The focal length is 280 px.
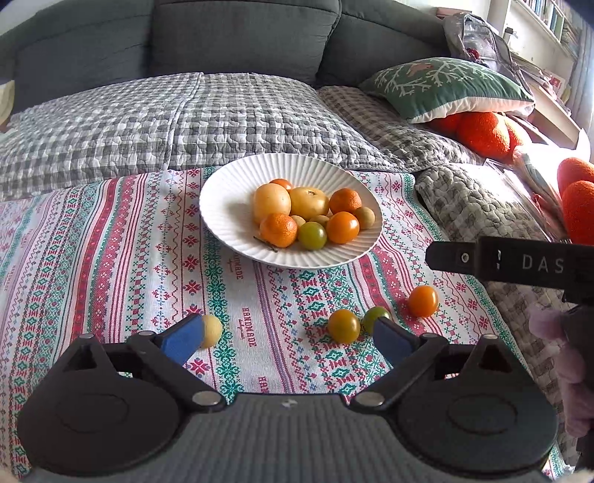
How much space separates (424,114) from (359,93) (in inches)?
12.94

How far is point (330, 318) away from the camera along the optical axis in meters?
0.24

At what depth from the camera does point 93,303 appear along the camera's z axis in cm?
21.9

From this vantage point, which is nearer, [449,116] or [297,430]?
[297,430]

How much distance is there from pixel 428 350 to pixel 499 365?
28mm

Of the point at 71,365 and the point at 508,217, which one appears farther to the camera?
the point at 508,217

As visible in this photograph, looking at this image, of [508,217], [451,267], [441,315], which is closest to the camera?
[451,267]

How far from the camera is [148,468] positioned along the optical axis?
3.5cm

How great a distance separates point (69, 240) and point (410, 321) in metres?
0.41

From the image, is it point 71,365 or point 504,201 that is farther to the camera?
point 504,201

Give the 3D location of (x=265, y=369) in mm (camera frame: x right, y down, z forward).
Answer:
(-19, 96, 217)

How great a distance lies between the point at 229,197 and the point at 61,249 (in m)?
0.23

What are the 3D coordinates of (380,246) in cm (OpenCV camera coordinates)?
(11.5, -1.0, 33.3)

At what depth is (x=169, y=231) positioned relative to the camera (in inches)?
11.54

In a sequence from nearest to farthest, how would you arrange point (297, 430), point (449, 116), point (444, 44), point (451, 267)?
point (297, 430) < point (451, 267) < point (449, 116) < point (444, 44)

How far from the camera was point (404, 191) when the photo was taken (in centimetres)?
41.3

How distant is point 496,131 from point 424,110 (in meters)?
0.20

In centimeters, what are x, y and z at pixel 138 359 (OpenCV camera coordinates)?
(-5.1, 3.6, 8.0)

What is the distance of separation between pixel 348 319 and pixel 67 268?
1.008 feet

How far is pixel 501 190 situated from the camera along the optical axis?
377 millimetres

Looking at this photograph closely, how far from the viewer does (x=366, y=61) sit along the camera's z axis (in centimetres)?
72.2

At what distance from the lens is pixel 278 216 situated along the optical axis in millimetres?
267

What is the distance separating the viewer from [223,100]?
483 millimetres
